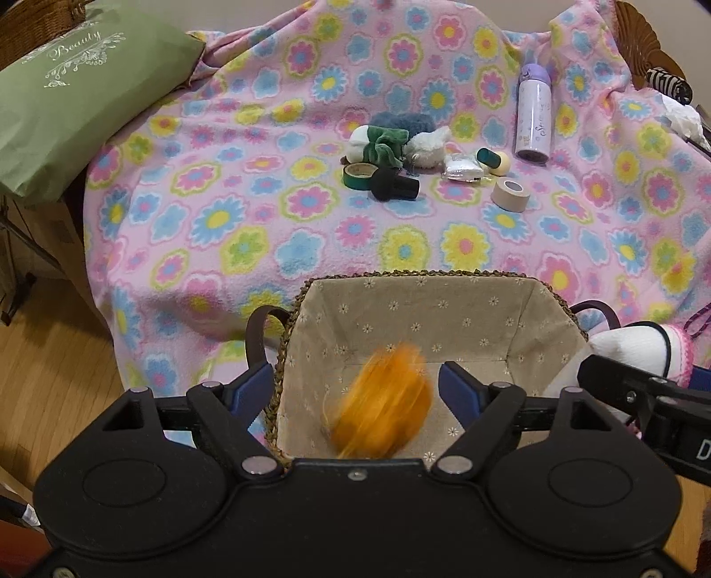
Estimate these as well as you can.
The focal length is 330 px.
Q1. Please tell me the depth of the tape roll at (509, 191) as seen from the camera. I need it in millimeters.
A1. 363

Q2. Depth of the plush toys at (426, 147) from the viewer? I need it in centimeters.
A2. 40.1

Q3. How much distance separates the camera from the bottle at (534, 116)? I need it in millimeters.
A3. 448

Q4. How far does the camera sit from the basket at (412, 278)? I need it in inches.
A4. 11.5

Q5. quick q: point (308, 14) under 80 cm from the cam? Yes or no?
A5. yes

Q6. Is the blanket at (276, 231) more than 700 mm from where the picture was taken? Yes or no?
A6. no

